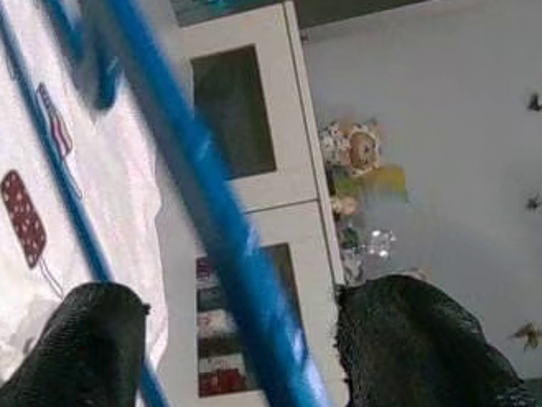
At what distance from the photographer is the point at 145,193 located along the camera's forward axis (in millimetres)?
630

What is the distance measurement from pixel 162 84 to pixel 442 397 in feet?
0.15

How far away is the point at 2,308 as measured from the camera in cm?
30.6

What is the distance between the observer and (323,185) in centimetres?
120.7

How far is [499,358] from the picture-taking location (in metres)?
0.08

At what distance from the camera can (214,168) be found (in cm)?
6.2

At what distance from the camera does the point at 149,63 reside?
0.211ft

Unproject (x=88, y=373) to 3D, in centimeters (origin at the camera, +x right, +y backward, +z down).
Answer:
(-2.1, -7.4, 1.9)

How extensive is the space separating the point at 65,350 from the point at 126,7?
40 mm

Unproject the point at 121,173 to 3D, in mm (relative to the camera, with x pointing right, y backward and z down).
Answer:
(-130, -569, -26)

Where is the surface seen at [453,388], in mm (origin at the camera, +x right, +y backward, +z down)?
(19, -73, 20)

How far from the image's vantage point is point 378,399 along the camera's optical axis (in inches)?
3.50

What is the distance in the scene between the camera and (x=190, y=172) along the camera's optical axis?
0.200ft

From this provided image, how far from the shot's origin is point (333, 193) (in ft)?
4.94

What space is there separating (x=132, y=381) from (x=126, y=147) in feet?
1.72
